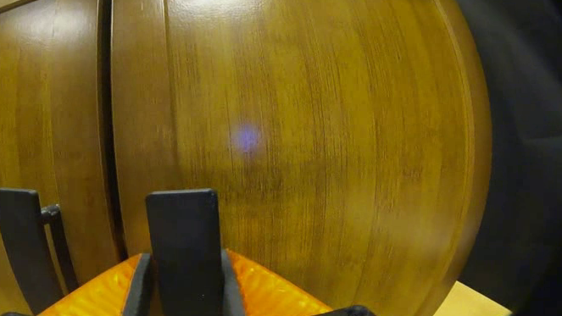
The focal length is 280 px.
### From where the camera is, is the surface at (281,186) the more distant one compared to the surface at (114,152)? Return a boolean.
True

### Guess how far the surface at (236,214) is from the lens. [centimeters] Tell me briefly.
The depth is 15 centimetres.

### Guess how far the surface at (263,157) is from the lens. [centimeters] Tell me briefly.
Maybe 15 centimetres.

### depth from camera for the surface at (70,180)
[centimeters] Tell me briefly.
Somewhere near 12 centimetres.

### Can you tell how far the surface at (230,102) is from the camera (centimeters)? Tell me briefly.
It's about 15 centimetres away.

